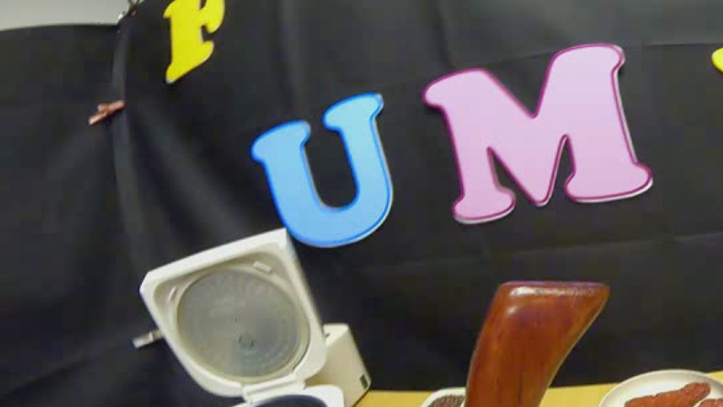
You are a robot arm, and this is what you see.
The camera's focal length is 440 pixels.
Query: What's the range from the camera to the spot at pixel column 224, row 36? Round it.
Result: 0.96 m.
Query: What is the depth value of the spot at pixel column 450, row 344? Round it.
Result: 0.80 m.
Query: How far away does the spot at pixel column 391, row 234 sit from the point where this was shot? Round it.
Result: 0.83 m.
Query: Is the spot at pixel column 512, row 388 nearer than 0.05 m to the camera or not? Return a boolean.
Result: False
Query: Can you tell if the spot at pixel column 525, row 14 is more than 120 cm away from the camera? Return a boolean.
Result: False
